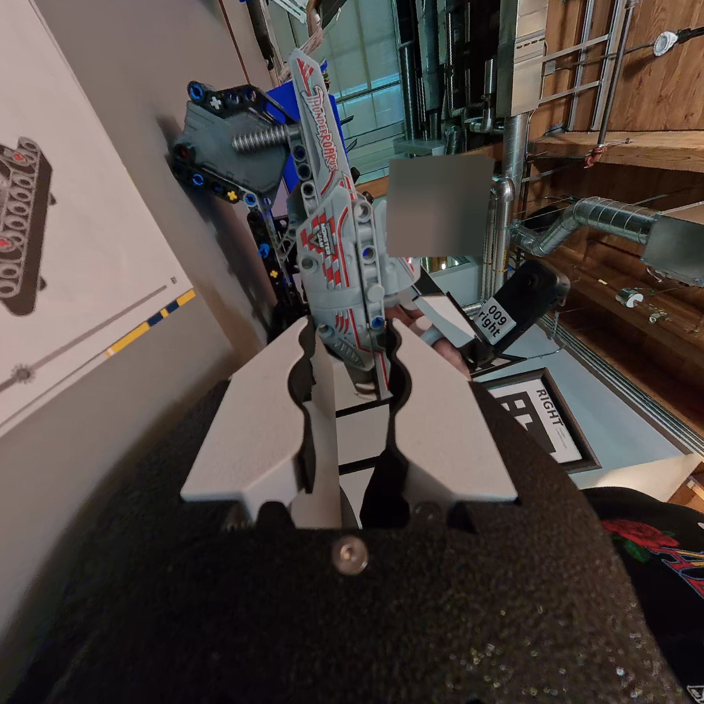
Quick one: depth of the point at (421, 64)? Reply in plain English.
The point at (421, 64) sits about 486.1 cm away.

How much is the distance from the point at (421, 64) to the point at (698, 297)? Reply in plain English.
Around 522.4 cm, point to point.

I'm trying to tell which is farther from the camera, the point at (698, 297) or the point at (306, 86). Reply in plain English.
The point at (698, 297), it's more distant.

